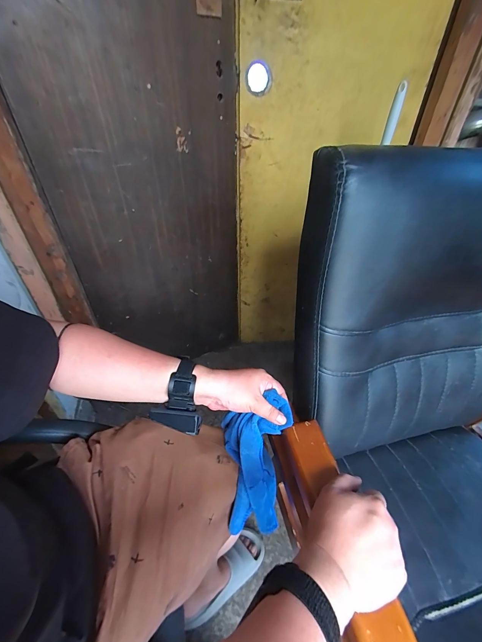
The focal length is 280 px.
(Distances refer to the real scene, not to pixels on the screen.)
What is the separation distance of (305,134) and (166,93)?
0.421m

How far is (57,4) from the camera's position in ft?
1.979

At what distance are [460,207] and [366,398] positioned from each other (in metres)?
0.320

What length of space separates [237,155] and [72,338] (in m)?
0.810

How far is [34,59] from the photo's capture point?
2.072ft

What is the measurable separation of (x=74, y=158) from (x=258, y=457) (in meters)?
0.836

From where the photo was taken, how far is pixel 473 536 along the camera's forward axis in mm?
511

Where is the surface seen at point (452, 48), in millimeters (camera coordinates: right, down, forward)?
(508, -654, 657)

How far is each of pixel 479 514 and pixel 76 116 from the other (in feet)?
4.070

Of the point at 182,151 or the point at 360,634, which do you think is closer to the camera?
the point at 360,634

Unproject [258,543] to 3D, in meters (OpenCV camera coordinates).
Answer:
(0.057, 0.660, 0.845)

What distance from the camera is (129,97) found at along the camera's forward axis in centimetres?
73.5

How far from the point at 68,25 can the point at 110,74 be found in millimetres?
99

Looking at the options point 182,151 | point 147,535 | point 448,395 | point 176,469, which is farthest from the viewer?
point 182,151

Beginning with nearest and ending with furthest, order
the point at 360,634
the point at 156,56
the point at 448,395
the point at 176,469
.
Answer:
1. the point at 360,634
2. the point at 176,469
3. the point at 448,395
4. the point at 156,56

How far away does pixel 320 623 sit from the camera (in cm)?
21.6

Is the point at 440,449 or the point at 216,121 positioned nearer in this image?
the point at 440,449

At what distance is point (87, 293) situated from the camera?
0.934 metres

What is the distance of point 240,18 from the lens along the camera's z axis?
2.457ft

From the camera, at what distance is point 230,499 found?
49.2 cm

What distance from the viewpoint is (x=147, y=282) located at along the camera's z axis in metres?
1.004

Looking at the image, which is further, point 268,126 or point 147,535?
point 268,126

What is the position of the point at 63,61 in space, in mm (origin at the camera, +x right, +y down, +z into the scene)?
(-392, -577, 652)
